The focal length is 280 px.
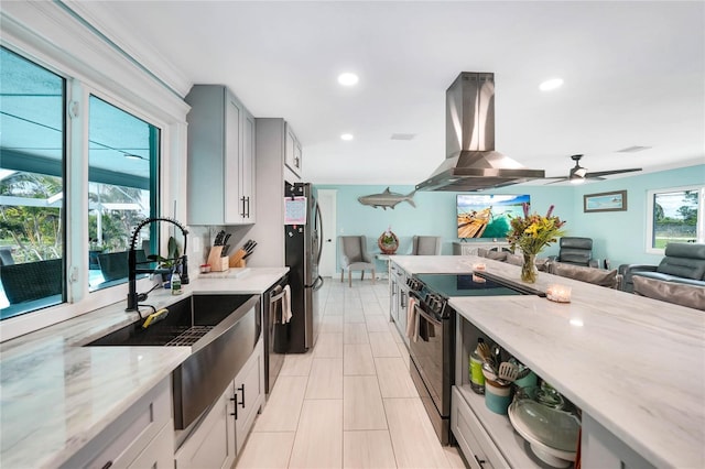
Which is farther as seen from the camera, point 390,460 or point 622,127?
point 622,127

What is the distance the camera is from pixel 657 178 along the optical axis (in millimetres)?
5531

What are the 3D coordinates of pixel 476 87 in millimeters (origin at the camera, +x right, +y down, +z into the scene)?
(912, -1083, 2033)

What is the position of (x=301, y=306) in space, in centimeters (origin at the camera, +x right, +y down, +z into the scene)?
(-52, 73, 280)

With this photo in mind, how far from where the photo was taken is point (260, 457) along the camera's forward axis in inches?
62.9

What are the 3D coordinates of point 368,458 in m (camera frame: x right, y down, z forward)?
(0.09, 1.29, 1.59)

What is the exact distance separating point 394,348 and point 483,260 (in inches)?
59.5

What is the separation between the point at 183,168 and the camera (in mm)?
2166

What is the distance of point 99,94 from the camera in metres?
1.51

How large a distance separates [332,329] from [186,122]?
2.73m

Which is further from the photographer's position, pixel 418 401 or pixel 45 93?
pixel 418 401

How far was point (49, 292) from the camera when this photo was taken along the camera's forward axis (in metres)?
1.27

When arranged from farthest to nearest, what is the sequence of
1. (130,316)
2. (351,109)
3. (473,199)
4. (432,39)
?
(473,199) > (351,109) > (432,39) > (130,316)

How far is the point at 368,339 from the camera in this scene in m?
3.26

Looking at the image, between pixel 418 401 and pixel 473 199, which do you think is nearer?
pixel 418 401

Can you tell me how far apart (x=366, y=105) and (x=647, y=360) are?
7.99 feet

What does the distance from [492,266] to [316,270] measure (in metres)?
1.87

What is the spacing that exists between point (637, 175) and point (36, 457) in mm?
8686

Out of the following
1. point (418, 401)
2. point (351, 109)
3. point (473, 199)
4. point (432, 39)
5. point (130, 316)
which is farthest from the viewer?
point (473, 199)

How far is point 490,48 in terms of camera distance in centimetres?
170

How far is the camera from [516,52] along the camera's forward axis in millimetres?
1743

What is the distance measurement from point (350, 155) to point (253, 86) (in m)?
2.37

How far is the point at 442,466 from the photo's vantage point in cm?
154
